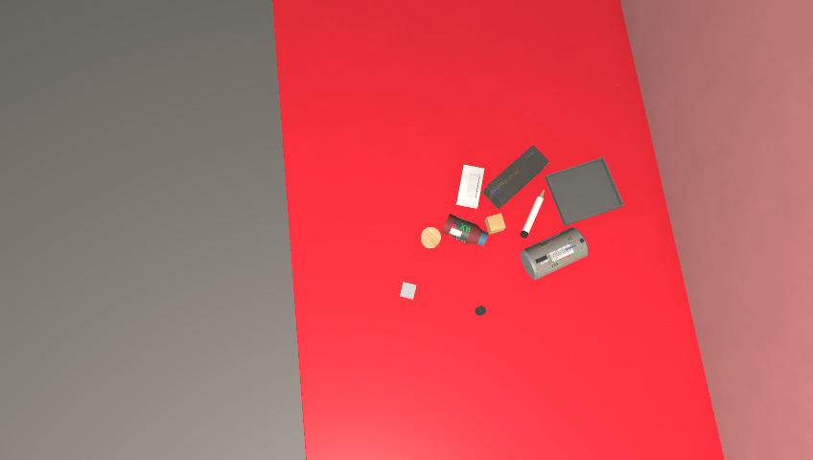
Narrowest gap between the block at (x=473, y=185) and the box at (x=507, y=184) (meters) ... 0.007
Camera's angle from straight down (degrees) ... 12
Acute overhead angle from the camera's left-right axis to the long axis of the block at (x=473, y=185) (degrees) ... 79
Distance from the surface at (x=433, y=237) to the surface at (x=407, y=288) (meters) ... 0.121
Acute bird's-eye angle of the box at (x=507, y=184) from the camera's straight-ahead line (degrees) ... 48
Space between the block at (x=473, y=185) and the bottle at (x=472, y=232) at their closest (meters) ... 0.030
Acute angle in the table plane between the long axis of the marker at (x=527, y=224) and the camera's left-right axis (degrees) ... 64
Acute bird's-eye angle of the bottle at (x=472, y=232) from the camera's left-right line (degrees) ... 23
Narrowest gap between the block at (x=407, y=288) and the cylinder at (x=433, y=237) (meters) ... 0.085
